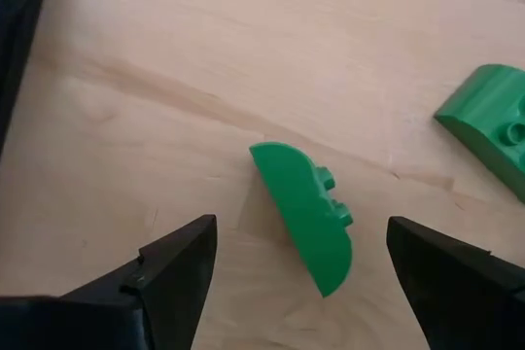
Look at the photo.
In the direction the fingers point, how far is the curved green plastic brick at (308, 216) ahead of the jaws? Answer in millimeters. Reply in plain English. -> Measured along the approach axis, the fingertips are short of the curved green plastic brick at (308, 216) by 16 mm.
